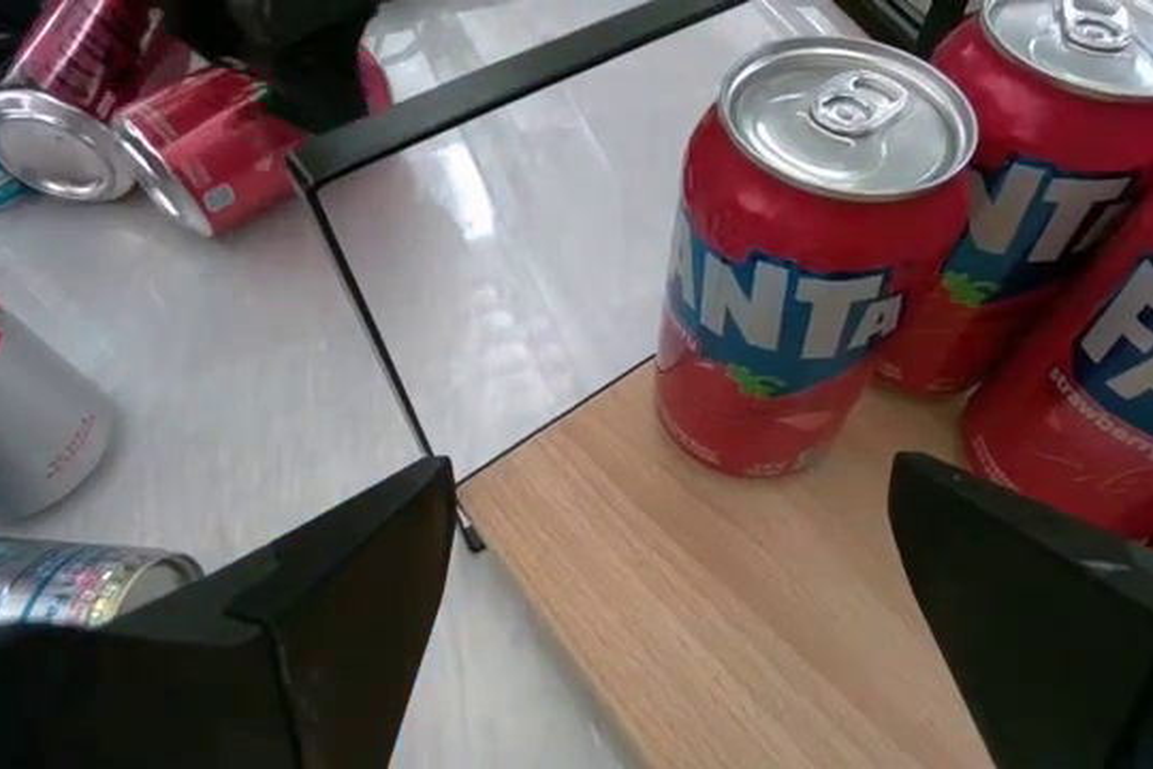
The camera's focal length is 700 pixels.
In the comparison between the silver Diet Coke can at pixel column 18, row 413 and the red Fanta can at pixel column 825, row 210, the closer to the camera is the red Fanta can.
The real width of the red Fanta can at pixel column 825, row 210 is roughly 2.3 in.
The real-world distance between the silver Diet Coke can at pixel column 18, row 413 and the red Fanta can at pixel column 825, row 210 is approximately 10.4 in.
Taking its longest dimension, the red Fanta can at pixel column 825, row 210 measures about 4.9 in.
